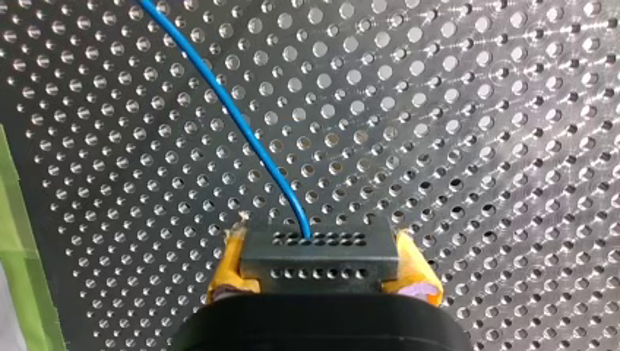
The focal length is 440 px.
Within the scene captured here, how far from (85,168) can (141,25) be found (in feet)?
0.392

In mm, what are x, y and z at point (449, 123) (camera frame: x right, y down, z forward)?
(91, -42, 290)

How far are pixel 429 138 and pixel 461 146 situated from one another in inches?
0.85

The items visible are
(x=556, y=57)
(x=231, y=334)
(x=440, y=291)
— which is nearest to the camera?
(x=231, y=334)

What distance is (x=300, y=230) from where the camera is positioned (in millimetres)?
125

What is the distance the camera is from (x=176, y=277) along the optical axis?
0.362 m

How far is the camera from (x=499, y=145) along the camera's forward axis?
0.287 m

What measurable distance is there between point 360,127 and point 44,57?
234 millimetres

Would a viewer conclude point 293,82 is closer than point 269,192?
Yes

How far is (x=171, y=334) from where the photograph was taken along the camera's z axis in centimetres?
37.8

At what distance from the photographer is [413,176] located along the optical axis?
0.999 ft

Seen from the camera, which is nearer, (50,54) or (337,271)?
(337,271)

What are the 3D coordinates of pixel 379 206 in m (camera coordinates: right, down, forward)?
(0.048, 0.014, 0.314)

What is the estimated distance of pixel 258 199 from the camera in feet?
1.079

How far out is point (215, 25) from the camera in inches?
11.45

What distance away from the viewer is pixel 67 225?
360mm

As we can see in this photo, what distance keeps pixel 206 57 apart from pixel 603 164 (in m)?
0.267
